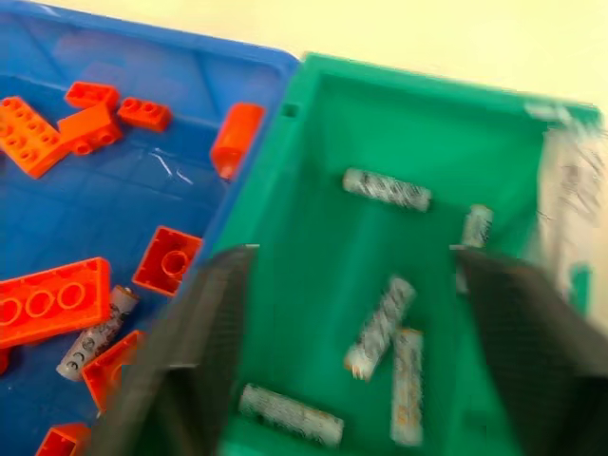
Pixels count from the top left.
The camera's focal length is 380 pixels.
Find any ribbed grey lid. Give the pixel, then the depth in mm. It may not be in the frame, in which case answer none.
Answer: none
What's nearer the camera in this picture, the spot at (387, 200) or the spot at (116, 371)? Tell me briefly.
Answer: That's the spot at (116, 371).
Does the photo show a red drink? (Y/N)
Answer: N
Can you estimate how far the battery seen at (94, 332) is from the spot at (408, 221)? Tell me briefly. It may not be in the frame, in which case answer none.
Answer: Looks like 175 mm.
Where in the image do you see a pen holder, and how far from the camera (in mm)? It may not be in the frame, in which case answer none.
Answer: none
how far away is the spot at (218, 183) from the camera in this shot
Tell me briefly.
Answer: It's about 232 mm away.
